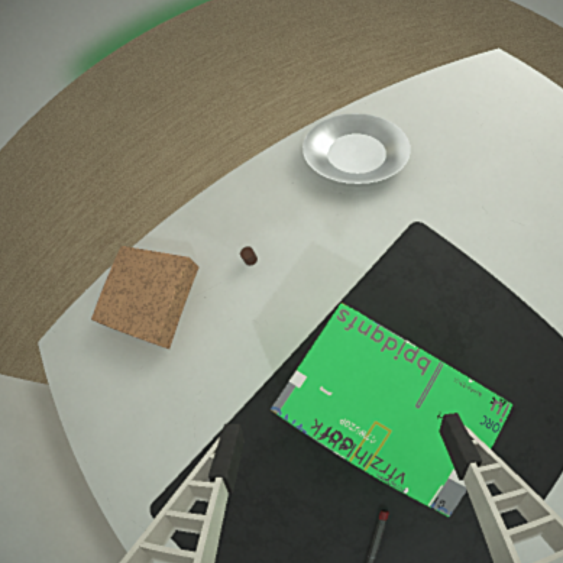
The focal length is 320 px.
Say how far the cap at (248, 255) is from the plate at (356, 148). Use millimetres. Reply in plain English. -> I'd say 228 mm.
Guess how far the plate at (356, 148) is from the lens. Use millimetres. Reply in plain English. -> About 434 mm.
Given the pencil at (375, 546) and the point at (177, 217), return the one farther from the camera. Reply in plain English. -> The point at (177, 217) is the more distant one.
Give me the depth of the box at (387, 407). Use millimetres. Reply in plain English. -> The box at (387, 407) sits about 221 mm away.
